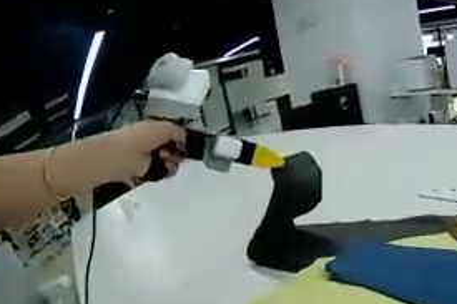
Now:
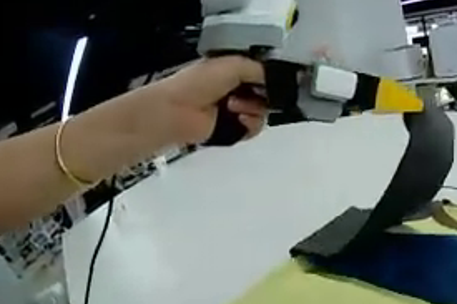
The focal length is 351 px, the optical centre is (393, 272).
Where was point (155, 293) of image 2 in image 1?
[167, 293]
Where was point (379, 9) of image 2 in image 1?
[396, 17]
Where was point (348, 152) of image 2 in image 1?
[362, 161]
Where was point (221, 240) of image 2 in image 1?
[235, 243]
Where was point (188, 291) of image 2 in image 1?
[201, 293]
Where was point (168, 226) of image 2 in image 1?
[181, 226]
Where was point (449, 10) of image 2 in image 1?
out of view
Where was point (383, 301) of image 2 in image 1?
out of view
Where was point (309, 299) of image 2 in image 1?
out of view
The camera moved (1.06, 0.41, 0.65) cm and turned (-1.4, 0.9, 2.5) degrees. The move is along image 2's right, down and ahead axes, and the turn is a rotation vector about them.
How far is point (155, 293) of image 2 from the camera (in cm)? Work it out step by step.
Match in image 1: (167, 293)
Lens distortion: too large to triangulate
Estimated depth ≈ 44.2 cm
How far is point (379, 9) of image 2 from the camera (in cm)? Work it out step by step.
Match in image 1: (396, 17)
Lens distortion: too large to triangulate
Estimated depth ≈ 255.5 cm
